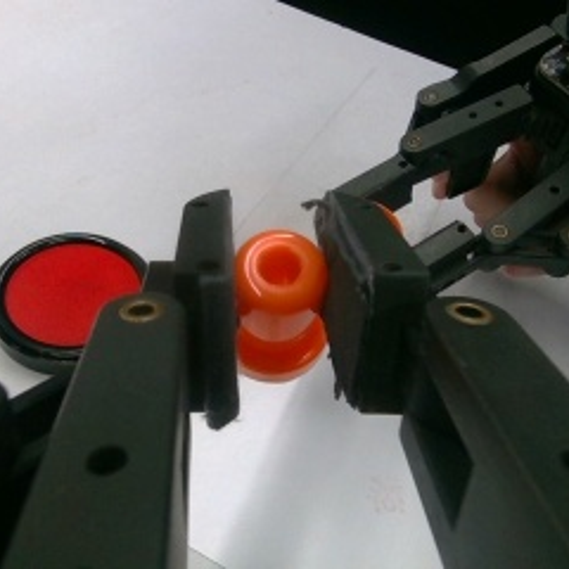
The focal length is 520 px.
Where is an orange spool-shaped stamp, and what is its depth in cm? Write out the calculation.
Position in the image: (278, 259)
Endpoints: (280, 231), (280, 380)
Size in the image = 380 - 231 = 149 px
Real size ≈ 3.2 cm
Depth = focal length * real size / size in the image = 520 * 3.2 / 149 = 11.2 cm
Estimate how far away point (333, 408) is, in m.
0.216
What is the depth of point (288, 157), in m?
0.327
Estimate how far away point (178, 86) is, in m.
0.359
